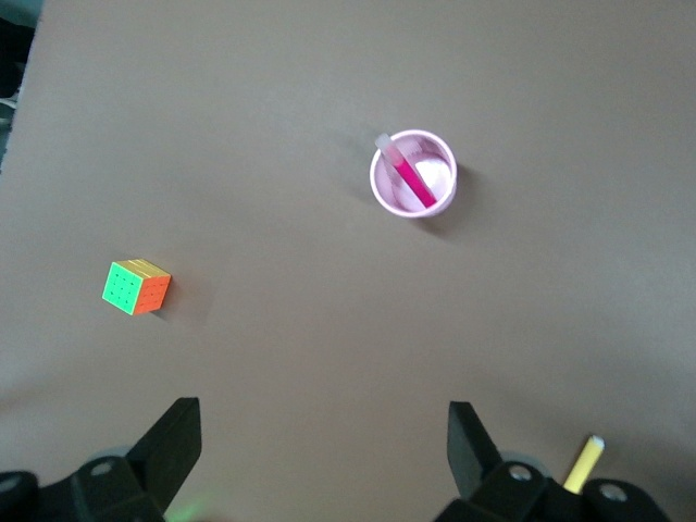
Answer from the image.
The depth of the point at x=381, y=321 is 55.9 cm.
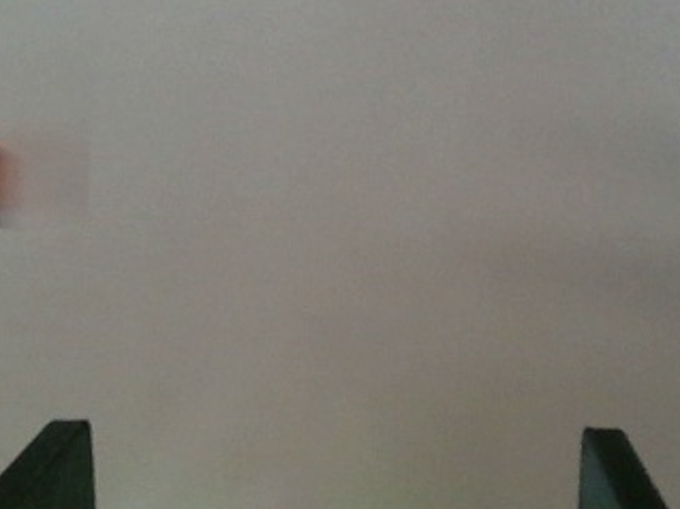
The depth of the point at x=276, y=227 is 66.6 cm.
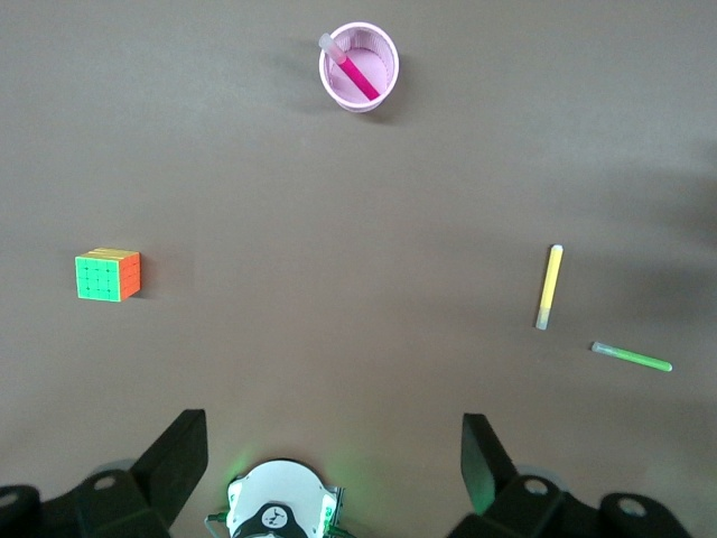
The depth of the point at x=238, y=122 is 59.5 cm.
